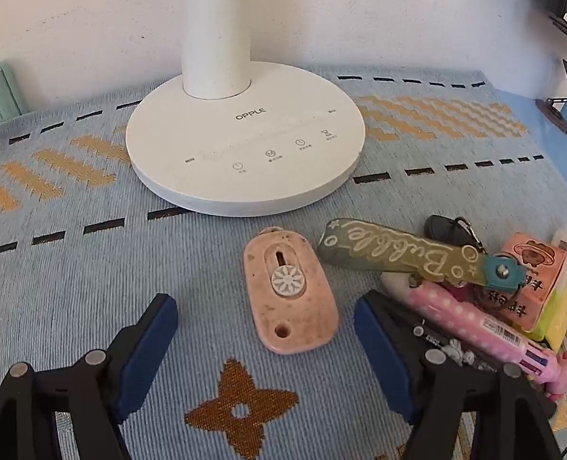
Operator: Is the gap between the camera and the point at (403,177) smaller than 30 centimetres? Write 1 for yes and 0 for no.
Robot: 1
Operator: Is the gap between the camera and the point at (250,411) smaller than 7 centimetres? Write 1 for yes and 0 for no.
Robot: 0
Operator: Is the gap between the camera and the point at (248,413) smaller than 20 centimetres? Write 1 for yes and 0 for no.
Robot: 1
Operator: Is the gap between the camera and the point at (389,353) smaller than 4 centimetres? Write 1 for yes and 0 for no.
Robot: 0
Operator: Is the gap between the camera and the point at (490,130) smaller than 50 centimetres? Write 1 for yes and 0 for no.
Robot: 1
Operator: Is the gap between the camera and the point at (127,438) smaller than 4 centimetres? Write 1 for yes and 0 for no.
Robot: 0
